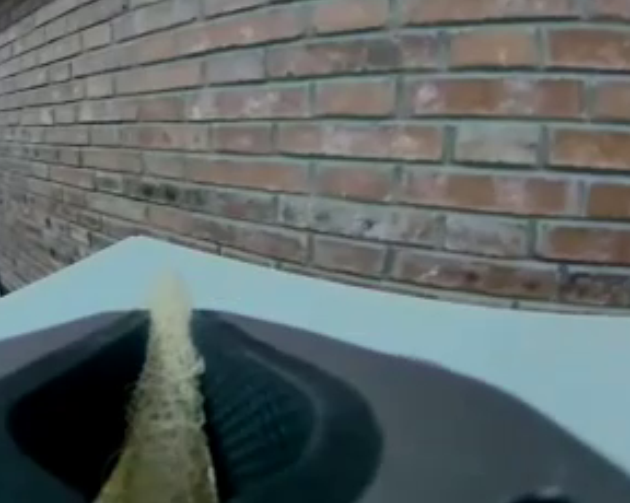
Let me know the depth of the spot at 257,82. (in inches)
18.1 in

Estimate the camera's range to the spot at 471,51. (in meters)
0.377 m

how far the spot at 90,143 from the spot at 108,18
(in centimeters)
30.4 cm

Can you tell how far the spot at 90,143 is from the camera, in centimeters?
61.6 cm

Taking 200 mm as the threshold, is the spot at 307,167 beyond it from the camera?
yes

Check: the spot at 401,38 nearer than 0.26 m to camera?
no

